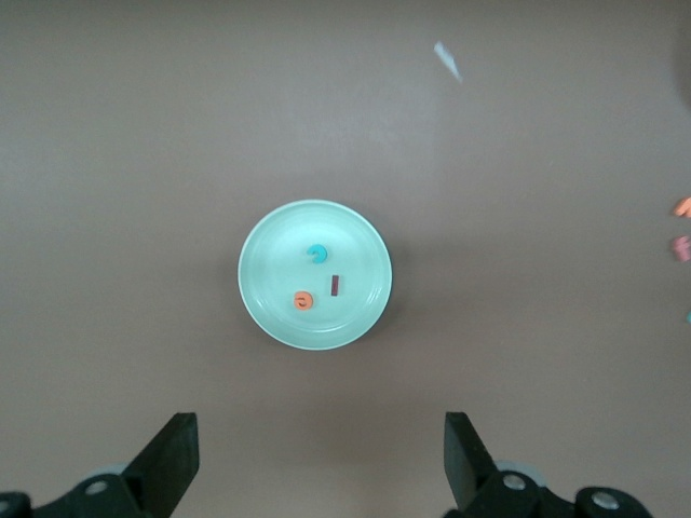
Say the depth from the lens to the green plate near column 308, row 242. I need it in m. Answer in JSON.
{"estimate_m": 0.551}
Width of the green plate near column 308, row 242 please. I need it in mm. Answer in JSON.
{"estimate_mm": 196}
